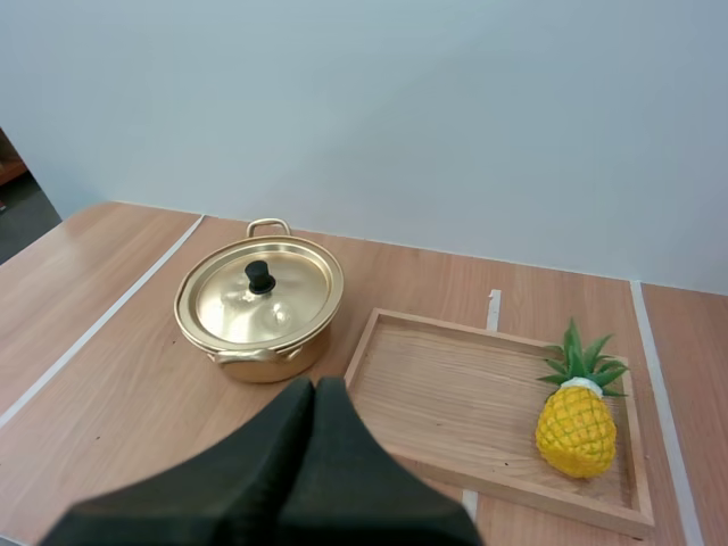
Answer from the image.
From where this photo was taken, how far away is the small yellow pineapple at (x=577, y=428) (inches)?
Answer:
around 13.0 inches
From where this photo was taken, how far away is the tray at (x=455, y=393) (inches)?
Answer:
around 16.7 inches
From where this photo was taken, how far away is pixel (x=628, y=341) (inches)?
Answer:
around 18.6 inches
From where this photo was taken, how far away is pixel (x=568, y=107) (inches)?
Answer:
around 17.1 inches
